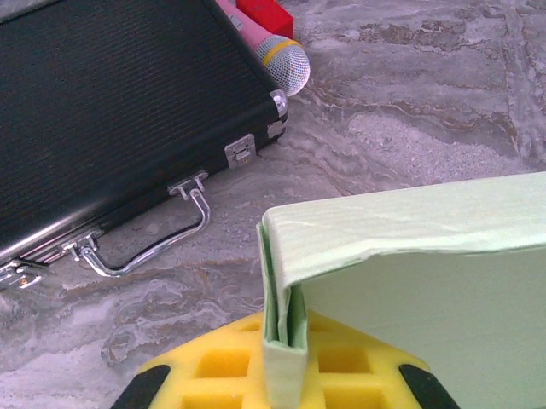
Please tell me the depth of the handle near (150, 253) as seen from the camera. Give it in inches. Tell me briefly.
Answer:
Somewhere near 11.0in.
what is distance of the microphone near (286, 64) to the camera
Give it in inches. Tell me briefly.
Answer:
Depth: 11.6in.
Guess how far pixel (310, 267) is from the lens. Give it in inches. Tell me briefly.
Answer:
Roughly 2.5in.
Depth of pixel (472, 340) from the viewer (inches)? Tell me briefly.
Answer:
Roughly 6.5in from the viewpoint.
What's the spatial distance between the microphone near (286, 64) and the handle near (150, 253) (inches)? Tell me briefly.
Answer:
7.9in or so.
